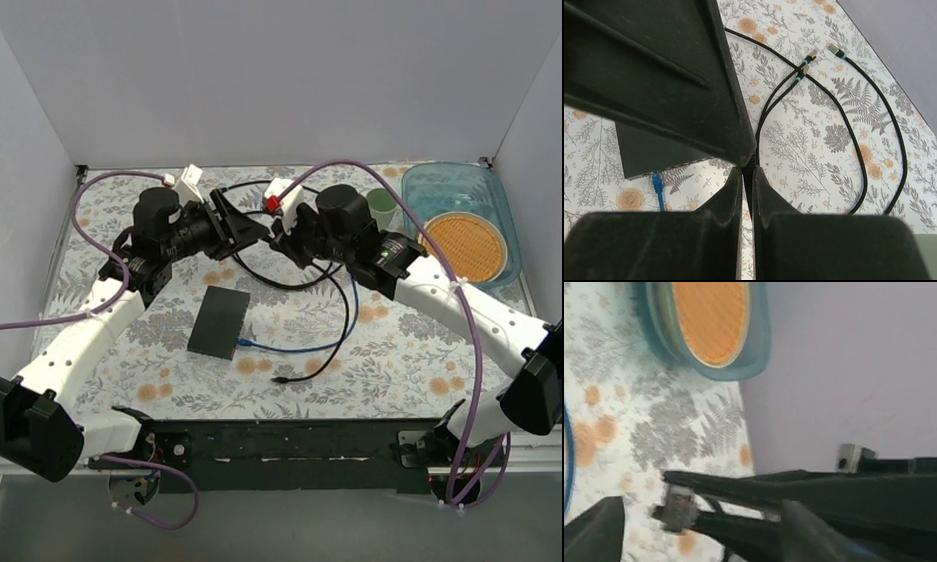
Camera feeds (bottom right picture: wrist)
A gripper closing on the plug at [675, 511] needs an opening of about 1.3 cm.
